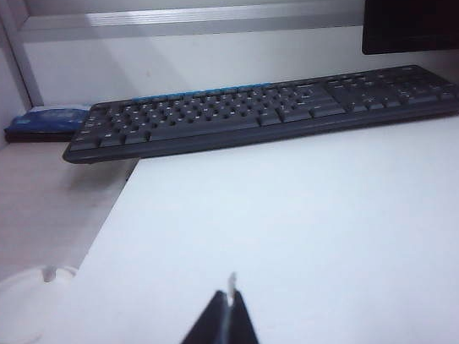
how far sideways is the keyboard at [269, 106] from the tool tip 0.8 centimeters to the right.
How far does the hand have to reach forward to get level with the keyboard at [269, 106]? 33.9 centimeters.
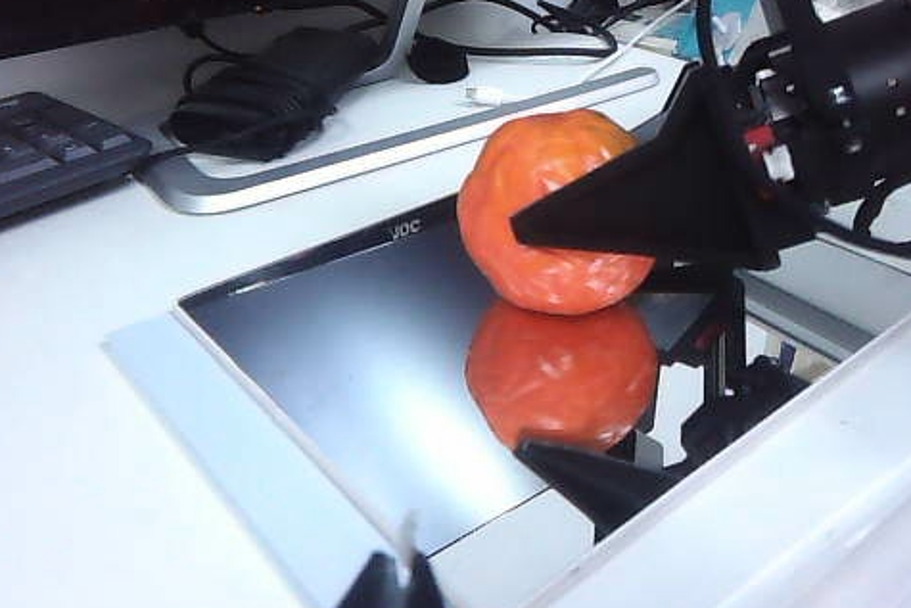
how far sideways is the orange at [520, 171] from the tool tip 1.9 centimeters to the right.
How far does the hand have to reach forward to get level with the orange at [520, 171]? 21.5 centimeters.
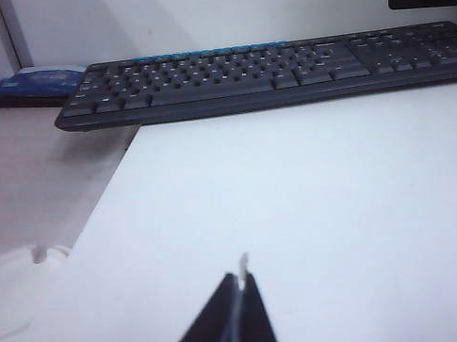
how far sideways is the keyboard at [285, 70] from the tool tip 0.8 centimeters to the right.
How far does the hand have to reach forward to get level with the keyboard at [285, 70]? 33.2 centimeters.
